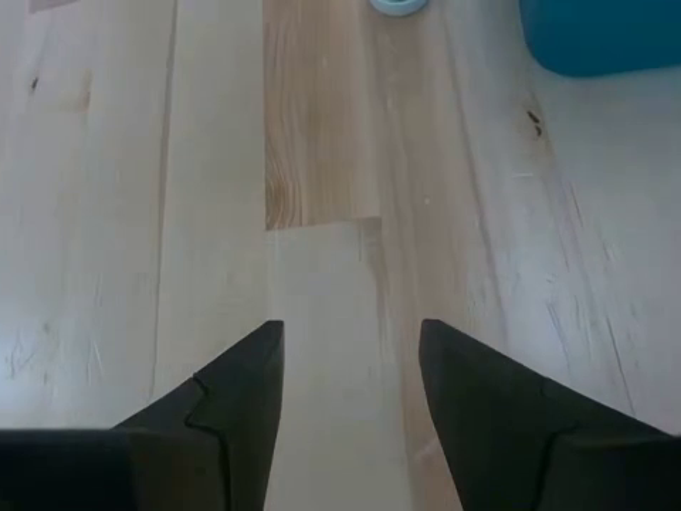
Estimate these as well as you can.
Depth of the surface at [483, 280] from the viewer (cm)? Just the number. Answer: 15.7
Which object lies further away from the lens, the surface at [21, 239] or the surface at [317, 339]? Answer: surface at [21, 239]
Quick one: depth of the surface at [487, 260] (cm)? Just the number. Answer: 15.8
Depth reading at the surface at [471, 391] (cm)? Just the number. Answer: 8.1
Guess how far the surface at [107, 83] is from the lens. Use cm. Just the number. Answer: 21.4
